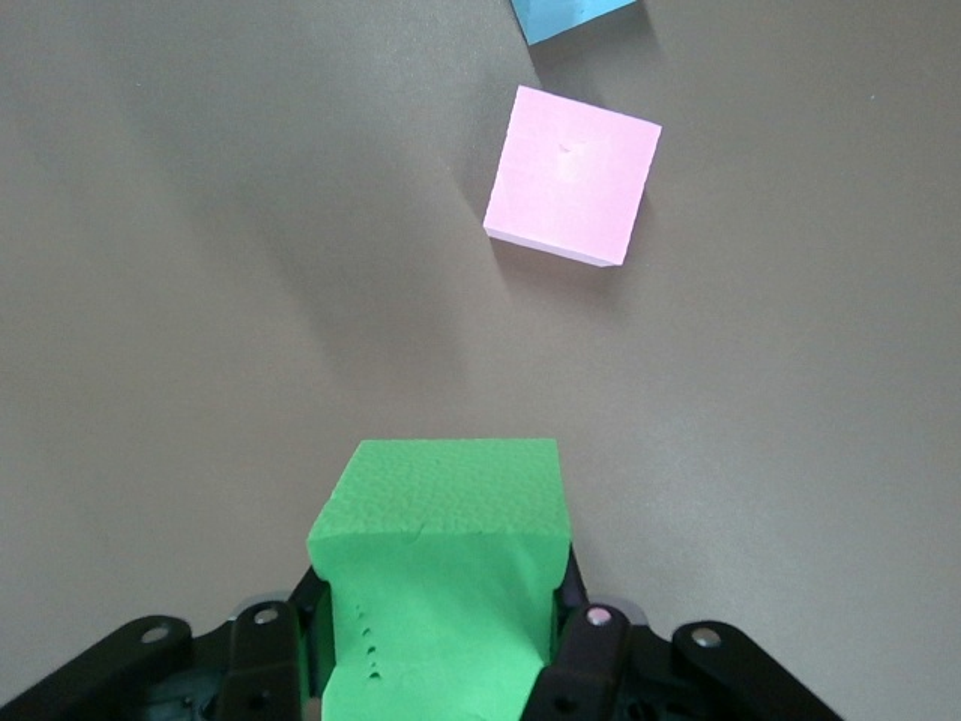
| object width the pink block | 0.062m |
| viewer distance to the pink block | 0.245m |
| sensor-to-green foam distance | 0.122m |
